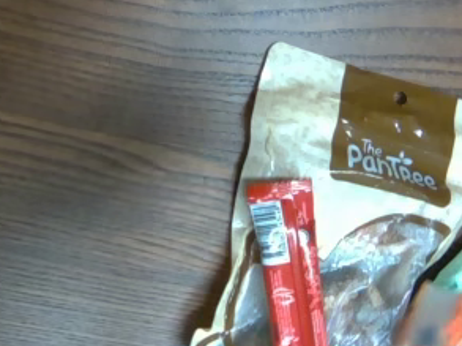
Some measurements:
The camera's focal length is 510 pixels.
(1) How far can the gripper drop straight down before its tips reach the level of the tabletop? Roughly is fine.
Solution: approximately 7 inches
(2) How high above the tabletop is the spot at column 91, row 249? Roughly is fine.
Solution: approximately 0 inches
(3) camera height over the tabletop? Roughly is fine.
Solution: approximately 11 inches
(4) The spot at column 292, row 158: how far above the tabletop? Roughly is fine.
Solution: approximately 1 inch
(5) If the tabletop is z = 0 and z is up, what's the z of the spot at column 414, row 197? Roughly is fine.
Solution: approximately 1 inch
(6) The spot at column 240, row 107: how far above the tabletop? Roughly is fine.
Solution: approximately 0 inches
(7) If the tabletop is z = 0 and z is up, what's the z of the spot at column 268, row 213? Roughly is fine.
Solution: approximately 1 inch
